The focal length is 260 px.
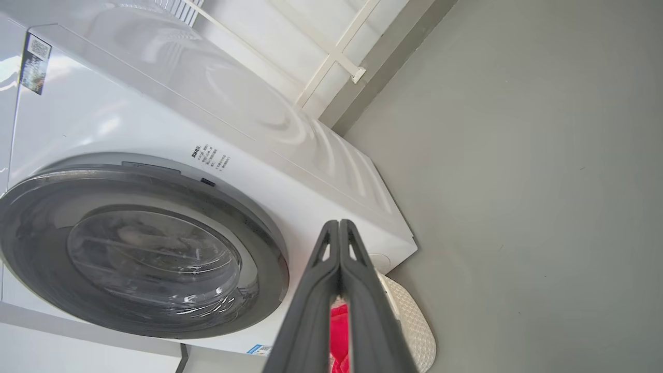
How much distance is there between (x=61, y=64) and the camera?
28.5cm

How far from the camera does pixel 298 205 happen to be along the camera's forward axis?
463 mm

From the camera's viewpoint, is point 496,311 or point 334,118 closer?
point 496,311

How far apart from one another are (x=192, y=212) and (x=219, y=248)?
0.583ft

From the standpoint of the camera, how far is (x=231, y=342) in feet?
2.39

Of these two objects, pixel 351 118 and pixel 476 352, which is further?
pixel 351 118

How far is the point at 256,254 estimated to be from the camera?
46.4 centimetres

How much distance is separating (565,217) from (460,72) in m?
0.58

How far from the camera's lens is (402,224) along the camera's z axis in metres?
0.63

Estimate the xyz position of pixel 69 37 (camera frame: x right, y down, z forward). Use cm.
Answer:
(-32.4, -21.1, 29.5)

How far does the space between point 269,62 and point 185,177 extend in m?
1.09

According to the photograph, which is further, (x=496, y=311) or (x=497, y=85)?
(x=497, y=85)

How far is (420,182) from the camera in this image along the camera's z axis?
723 mm

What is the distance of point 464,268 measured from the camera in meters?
0.51

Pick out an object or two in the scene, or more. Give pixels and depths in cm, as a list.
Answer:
- door (46, 289): 44.3 cm

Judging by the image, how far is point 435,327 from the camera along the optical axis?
0.51 m

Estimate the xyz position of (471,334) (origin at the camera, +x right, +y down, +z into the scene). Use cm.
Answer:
(25.4, 23.0, 44.9)

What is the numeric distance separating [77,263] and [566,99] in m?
1.00
